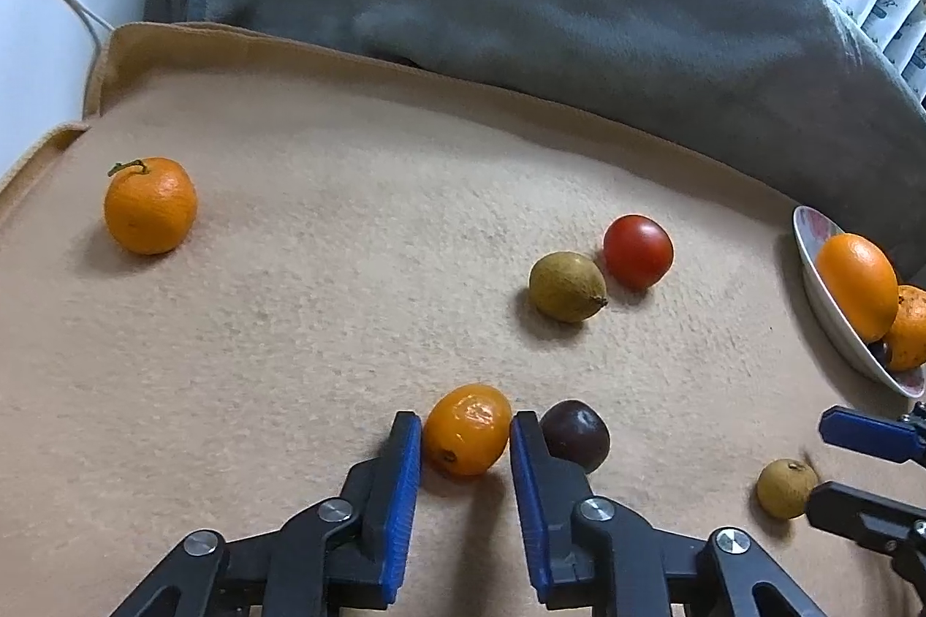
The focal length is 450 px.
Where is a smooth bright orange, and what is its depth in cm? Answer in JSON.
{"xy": [465, 432], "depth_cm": 11.5}
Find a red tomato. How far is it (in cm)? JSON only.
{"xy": [639, 251], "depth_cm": 18.2}
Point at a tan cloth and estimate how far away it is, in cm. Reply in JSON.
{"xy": [87, 403], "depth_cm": 9.5}
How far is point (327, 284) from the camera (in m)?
0.15
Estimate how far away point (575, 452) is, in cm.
12.4
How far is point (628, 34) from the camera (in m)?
0.21
